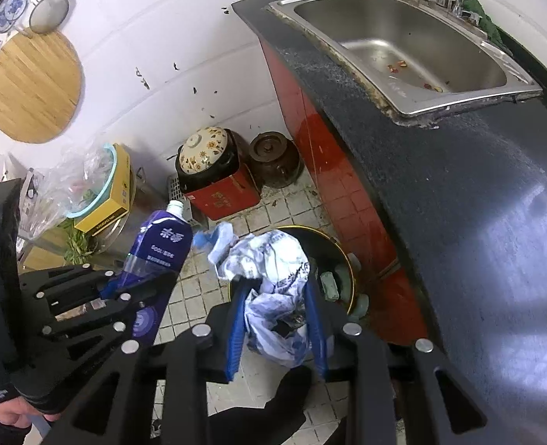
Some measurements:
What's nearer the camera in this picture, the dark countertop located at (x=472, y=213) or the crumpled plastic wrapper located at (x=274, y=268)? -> The crumpled plastic wrapper
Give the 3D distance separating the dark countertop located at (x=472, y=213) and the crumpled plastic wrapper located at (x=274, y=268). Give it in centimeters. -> Around 18 cm
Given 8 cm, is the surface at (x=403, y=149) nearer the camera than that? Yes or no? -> No
